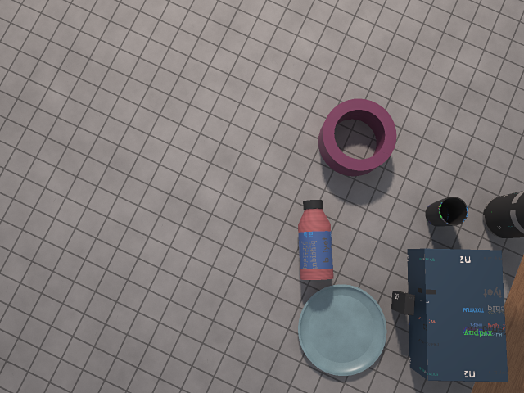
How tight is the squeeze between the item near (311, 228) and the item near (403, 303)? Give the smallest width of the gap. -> 9.6 centimetres
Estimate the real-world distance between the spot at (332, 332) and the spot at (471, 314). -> 19.5 centimetres
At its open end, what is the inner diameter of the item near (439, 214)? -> 3.9 centimetres
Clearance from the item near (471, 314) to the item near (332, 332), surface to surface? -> 3.7 centimetres
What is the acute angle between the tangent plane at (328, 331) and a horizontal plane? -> 0°
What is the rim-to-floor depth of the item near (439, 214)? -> 5.5 centimetres
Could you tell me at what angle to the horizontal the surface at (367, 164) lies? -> 0°
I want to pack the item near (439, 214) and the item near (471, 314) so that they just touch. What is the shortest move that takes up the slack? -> 3.4 centimetres
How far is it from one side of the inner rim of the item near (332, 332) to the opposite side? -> 12.6 centimetres
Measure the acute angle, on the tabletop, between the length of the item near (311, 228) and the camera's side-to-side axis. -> 88°
